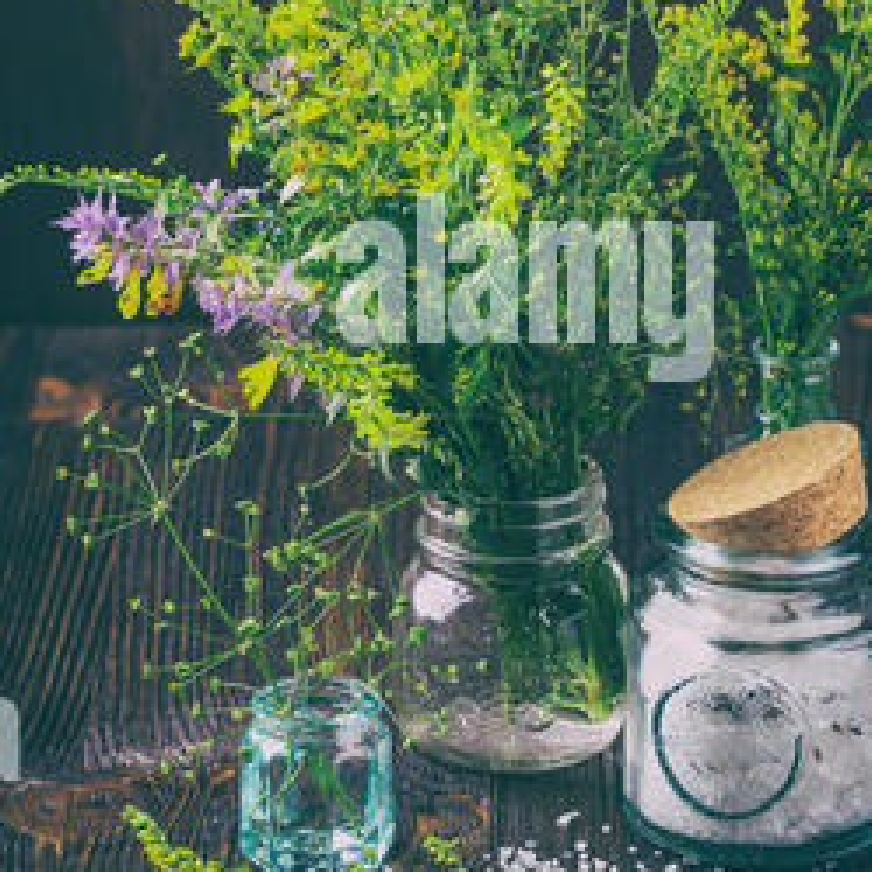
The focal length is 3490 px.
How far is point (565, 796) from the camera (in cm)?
112.2
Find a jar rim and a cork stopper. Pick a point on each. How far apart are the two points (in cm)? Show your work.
Jar rim: at (772, 562), depth ~ 105.5 cm
Cork stopper: at (779, 492), depth ~ 104.7 cm
Gap across the image ~ 2.2 cm
Depth gap = 105.5 - 104.7 = 0.8 cm
Straight-line distance = sqrt(gap across the image**2 + depth gap**2) = sqrt(2.2**2 + 0.8**2) = 2.3 cm
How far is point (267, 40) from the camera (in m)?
1.063
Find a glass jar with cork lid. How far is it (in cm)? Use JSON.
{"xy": [768, 663], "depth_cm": 107.1}
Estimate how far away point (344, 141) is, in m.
1.057
